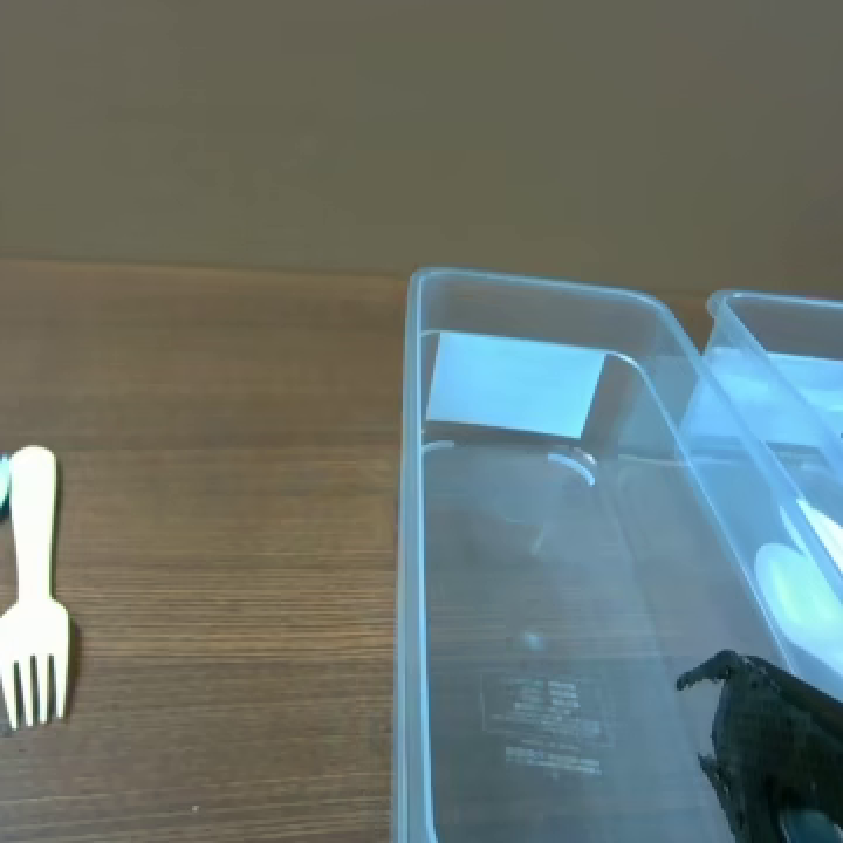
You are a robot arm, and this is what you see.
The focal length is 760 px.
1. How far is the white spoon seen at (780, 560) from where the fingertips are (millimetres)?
About 277 millimetres from the white spoon seen at (780, 560).
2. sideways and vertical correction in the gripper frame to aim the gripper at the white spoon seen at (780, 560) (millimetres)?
To line the gripper up with the white spoon seen at (780, 560) in its own frame, it should move 174 millimetres right and 114 millimetres down.
